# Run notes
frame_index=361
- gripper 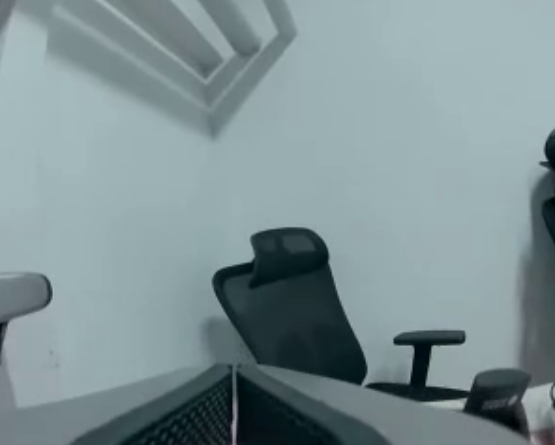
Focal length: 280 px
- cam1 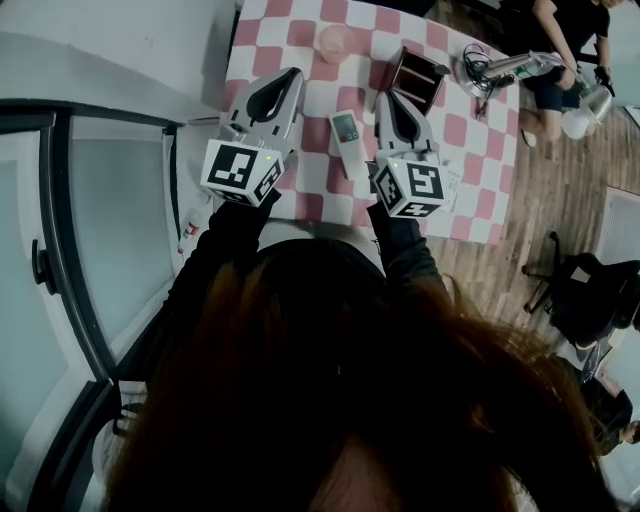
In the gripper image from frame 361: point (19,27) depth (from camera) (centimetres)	39.7
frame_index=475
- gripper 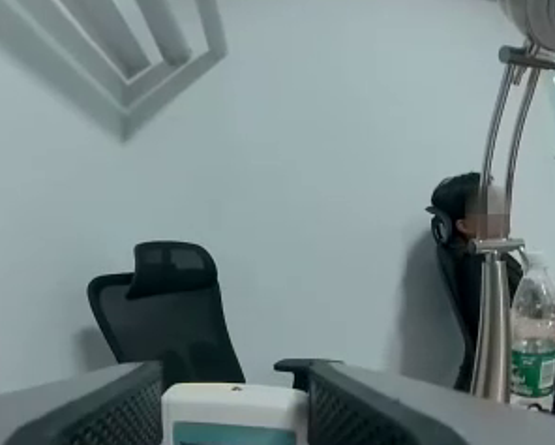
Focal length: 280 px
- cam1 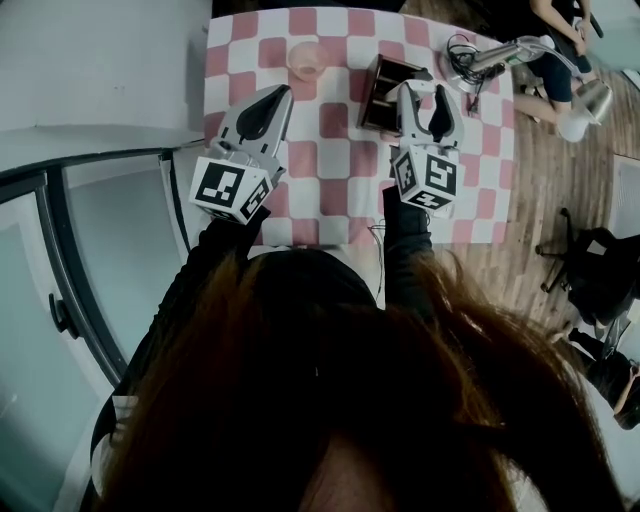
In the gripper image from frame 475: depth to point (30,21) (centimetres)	58.1
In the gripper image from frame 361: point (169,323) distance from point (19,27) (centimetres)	90.2
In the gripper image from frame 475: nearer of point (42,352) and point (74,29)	point (42,352)
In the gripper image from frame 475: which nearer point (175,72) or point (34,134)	point (34,134)
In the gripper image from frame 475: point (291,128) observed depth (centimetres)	122.1
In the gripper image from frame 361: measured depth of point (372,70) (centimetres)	115.8
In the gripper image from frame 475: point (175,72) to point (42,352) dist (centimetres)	132.4
